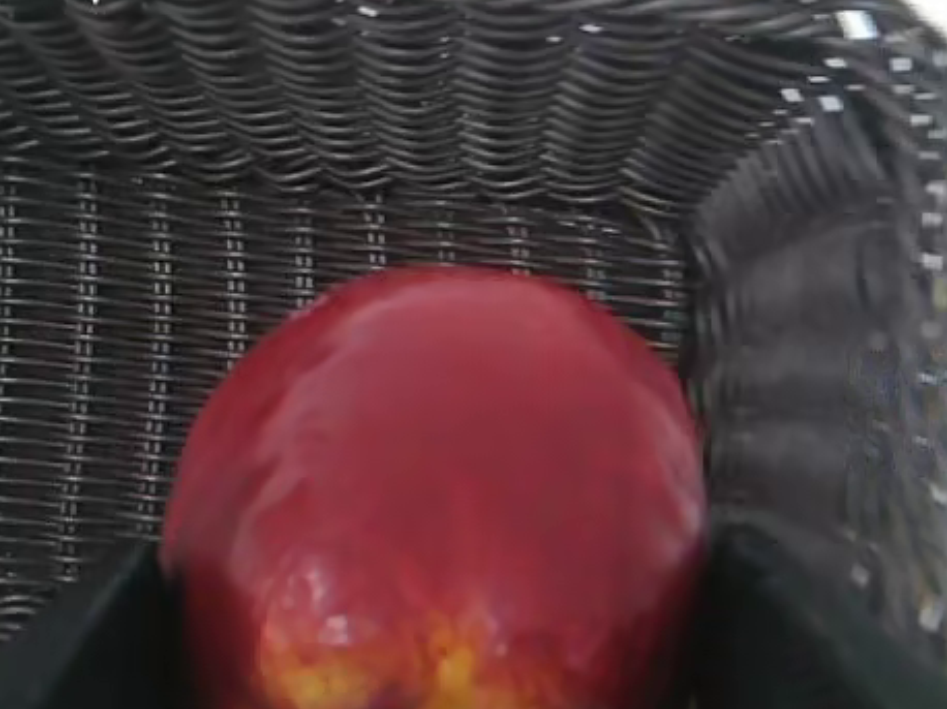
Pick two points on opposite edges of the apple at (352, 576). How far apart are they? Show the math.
Actual span ≈ 5.7 cm
Edges: (161, 550), (685, 622)
Apparent span = √((685 − 161)² + (622 − 550)²) = 529 px
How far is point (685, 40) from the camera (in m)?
0.205
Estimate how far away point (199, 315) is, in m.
0.287
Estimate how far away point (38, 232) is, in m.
0.290
